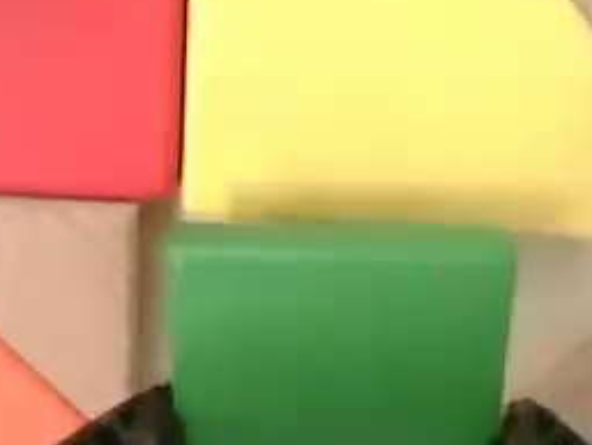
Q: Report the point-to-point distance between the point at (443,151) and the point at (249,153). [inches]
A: 0.9 in
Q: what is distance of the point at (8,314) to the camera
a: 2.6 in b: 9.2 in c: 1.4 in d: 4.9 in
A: d
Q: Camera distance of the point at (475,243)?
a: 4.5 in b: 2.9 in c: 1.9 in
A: a
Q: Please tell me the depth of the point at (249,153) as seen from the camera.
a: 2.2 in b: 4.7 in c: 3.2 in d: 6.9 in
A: b
